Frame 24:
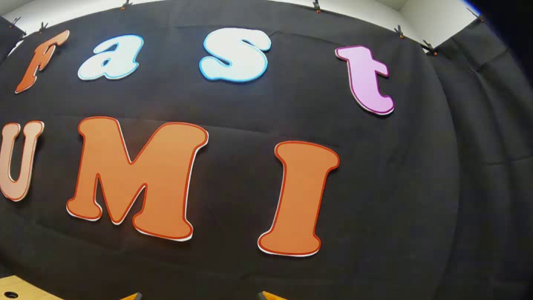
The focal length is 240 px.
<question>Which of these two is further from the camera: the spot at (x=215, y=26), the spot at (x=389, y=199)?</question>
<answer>The spot at (x=215, y=26) is further.</answer>
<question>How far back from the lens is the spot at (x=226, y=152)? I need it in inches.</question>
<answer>The spot at (x=226, y=152) sits about 21.5 in away.</answer>
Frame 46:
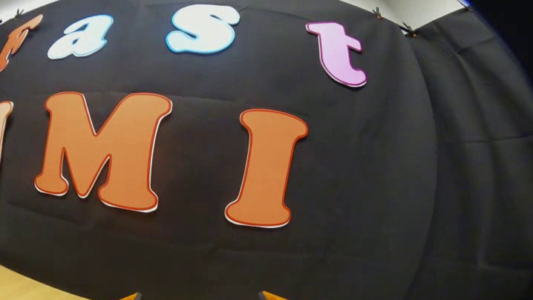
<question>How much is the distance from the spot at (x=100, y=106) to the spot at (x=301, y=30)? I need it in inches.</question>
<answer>About 25.0 in.</answer>
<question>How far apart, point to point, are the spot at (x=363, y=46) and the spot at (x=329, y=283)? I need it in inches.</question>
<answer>approx 33.6 in</answer>
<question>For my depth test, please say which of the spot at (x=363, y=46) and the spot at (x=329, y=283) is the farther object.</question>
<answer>Farther: the spot at (x=363, y=46)</answer>
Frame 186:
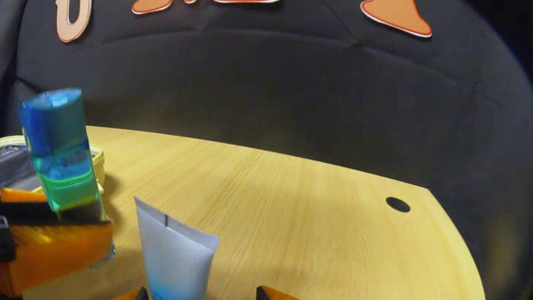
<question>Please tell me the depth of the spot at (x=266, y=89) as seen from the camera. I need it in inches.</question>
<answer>19.5 in, roughly.</answer>
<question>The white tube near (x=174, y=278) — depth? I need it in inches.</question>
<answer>Somewhere near 4.1 in.</answer>
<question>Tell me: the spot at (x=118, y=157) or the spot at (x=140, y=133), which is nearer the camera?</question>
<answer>Closer: the spot at (x=118, y=157)</answer>
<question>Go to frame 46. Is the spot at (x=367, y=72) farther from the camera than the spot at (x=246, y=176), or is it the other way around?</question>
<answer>That would be the spot at (x=367, y=72).</answer>
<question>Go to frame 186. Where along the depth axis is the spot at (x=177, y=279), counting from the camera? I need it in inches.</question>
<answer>Its depth is about 4.1 in.</answer>
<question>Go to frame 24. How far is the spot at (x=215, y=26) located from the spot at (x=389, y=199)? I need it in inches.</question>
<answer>approx 30.5 in</answer>
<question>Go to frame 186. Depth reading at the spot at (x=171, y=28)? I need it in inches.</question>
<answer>Estimated at 18.2 in.</answer>
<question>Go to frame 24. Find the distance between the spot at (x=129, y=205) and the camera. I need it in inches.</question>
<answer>Depth: 18.8 in.</answer>
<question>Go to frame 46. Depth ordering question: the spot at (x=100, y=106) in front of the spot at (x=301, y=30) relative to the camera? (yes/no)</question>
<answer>yes</answer>
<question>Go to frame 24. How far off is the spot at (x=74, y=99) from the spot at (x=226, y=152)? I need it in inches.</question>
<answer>Approximately 20.4 in.</answer>
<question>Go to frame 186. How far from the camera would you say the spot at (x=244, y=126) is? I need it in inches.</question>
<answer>21.6 in from the camera.</answer>
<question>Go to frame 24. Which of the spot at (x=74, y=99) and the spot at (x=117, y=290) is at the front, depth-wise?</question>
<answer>The spot at (x=117, y=290) is nearer.</answer>
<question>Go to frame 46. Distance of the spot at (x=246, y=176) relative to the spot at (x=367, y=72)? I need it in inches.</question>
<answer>About 21.9 in.</answer>
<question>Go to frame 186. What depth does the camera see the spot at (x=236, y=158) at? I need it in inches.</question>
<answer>19.4 in or so.</answer>
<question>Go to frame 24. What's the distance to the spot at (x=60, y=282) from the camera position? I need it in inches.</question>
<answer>That's 15.5 in.</answer>
